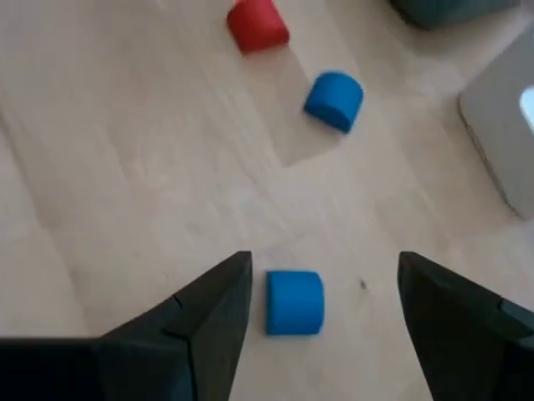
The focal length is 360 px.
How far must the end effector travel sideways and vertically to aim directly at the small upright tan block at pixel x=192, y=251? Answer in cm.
This image doesn't seem to have a small upright tan block in it.
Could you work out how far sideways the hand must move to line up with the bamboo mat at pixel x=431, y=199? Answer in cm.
I don't see a bamboo mat.
